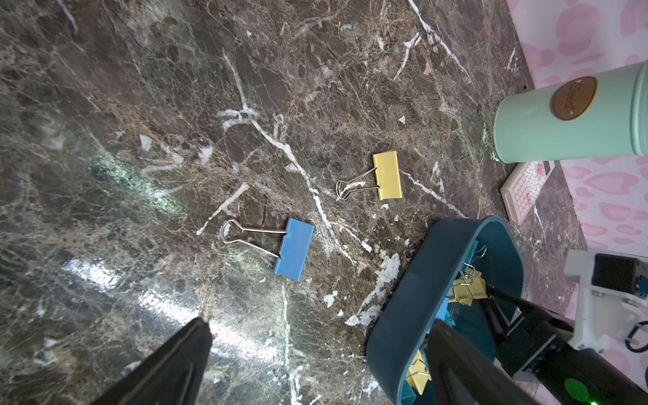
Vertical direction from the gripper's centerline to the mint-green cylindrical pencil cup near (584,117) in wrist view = up
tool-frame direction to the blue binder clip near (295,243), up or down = down
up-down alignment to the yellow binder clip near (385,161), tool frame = up by 1.2 cm
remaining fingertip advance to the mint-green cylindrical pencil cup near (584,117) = 23.4 cm
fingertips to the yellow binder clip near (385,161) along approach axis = 18.2 cm
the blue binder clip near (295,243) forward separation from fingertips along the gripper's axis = 11.1 cm
